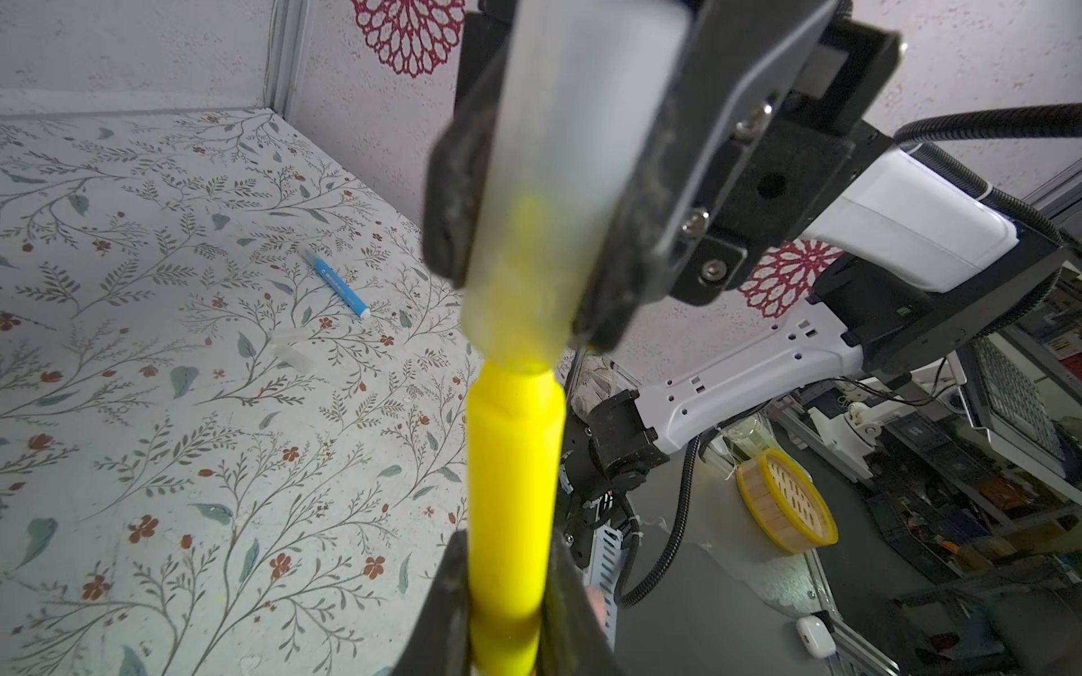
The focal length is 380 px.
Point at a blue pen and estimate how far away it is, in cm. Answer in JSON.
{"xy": [313, 259], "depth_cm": 49.6}
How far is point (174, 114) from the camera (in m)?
0.541
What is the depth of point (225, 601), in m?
0.265
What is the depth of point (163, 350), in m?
0.343
